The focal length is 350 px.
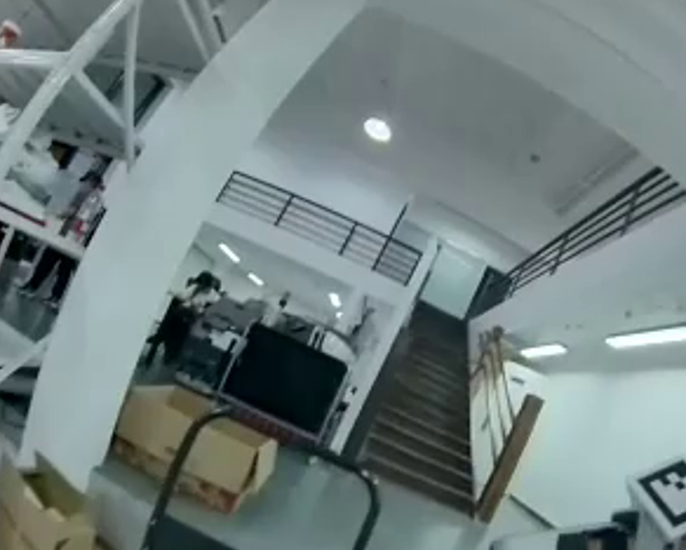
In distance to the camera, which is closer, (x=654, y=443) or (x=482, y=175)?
(x=654, y=443)

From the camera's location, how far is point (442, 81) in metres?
5.737

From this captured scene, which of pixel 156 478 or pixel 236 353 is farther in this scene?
pixel 236 353

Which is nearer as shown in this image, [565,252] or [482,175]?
[565,252]

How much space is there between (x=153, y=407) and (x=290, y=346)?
52.66 inches

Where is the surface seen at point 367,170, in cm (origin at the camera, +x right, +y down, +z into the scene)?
(51.7, -240.2, 843.8)

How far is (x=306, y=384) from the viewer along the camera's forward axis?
2564 millimetres

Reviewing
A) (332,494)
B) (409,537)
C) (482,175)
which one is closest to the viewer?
(409,537)

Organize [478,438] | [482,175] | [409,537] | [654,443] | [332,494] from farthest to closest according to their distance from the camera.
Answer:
[482,175] > [478,438] > [654,443] > [332,494] > [409,537]

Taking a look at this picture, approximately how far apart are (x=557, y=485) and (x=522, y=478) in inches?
38.62

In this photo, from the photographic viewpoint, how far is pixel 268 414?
2.532 m

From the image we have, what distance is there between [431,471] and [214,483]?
7.925 feet

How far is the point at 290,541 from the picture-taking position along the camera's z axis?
1.206 metres

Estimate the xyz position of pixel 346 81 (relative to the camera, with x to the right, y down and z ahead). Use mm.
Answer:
(-34, -3612, 6716)

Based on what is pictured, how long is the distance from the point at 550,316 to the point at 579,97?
3155 millimetres

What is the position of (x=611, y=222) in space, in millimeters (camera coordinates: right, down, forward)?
(2773, -743, 3225)

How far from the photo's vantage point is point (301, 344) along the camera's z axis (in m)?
2.651

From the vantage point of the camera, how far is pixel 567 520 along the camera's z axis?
109.38 inches

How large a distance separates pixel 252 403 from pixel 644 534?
2.699 m

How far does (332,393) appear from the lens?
252.8cm

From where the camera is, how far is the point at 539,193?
6.601 meters

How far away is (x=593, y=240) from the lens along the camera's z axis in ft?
11.768

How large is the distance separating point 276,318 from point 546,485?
403.4 cm
